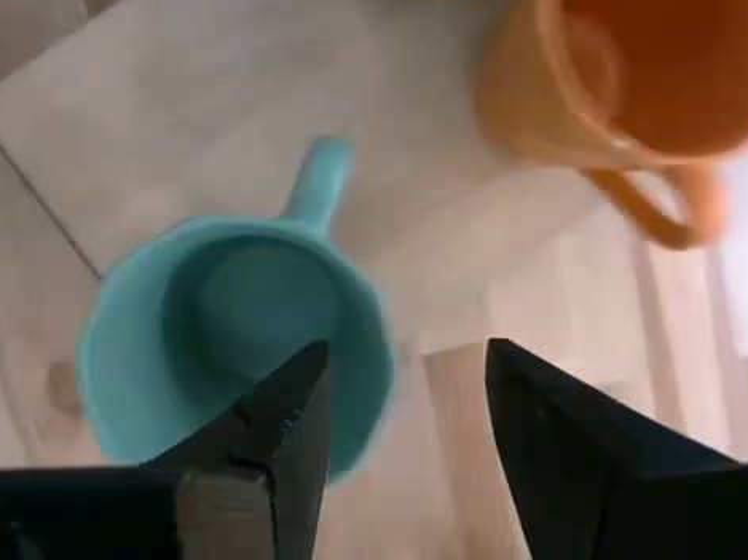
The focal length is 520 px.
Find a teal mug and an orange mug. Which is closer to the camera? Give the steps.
Teal mug: at (236, 345), depth: about 19.3 cm
Orange mug: at (659, 66), depth: about 21.6 cm
Comparison: 19.3 < 21.6
Closer: teal mug
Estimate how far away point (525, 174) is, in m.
0.246
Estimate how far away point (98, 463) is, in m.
0.286
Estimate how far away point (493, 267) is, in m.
0.250
